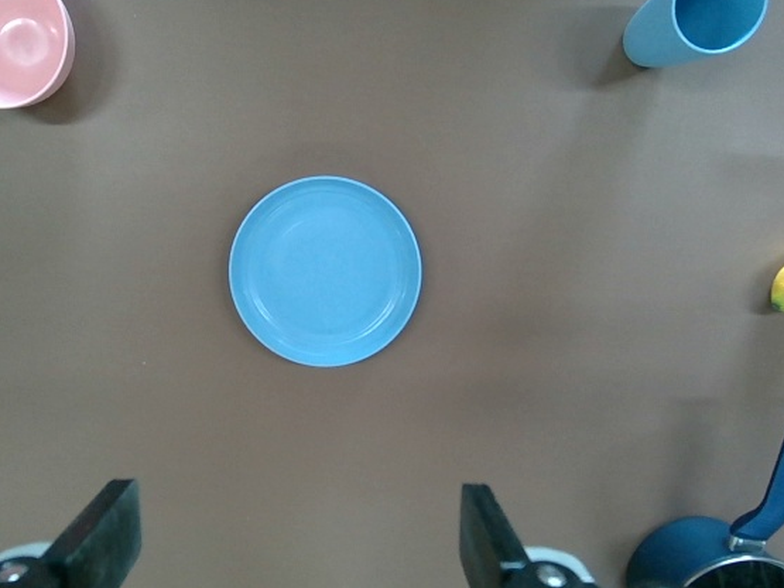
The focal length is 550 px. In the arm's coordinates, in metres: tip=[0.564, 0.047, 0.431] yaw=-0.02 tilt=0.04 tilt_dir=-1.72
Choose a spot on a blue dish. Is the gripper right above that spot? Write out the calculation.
Blue dish: at (325, 270)
Spot straight below the gripper: (329, 291)
Error right in the image: about -0.003 m
Error up in the image: about 0.023 m
Image right, in the arm's axes = (cos(yaw), sin(yaw)) = (cos(-0.02), sin(-0.02)) = (1.000, -0.020)
Image up, in the arm's axes = (-sin(yaw), cos(yaw)) = (0.020, 1.000)
Move = error right * image right + error up * image up = -0.003 * (1.000, -0.020) + 0.023 * (0.020, 1.000) = (-0.003, 0.023) m
New position = tip + move = (0.564, 0.047) + (-0.003, 0.023) = (0.561, 0.070) m
Length of the move = sqrt((-0.003)^2 + 0.023^2) = 0.023 m
Lined up (within 0.02 m)? 0.023 >= 0.02, so no
